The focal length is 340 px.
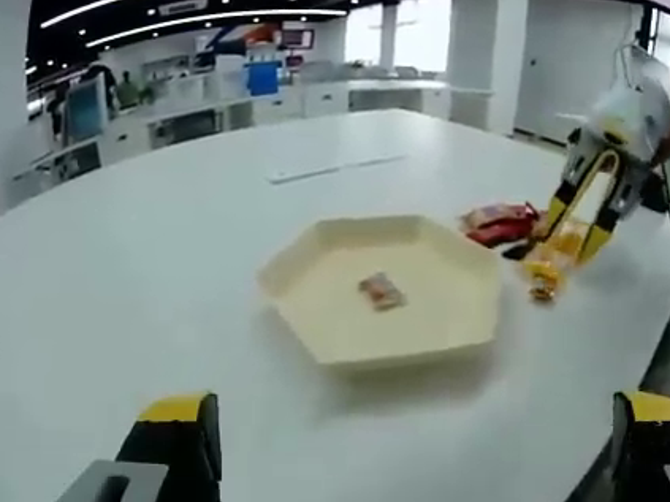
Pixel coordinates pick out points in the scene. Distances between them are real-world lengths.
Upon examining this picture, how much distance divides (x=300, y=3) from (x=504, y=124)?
4.96m

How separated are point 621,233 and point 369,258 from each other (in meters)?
0.40

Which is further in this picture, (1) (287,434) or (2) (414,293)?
(2) (414,293)

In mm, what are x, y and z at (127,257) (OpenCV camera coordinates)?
(-289, 7, 397)

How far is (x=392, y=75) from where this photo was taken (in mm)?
4226

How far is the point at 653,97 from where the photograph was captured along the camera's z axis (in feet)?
0.55

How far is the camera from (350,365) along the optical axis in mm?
206

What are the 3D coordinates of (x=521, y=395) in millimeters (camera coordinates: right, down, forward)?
(127, 104, 194)

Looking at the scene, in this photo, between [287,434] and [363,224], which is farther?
[363,224]

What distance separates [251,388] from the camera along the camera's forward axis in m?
0.23

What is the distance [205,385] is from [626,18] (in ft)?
17.42

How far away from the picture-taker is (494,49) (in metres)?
3.33

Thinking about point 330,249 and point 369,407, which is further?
point 330,249

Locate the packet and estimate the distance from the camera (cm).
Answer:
(555,257), 31.6 cm

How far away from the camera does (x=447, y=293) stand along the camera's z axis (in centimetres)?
29.3

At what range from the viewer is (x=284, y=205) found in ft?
1.63

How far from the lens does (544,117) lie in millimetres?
3950

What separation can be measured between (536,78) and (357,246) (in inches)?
204.81
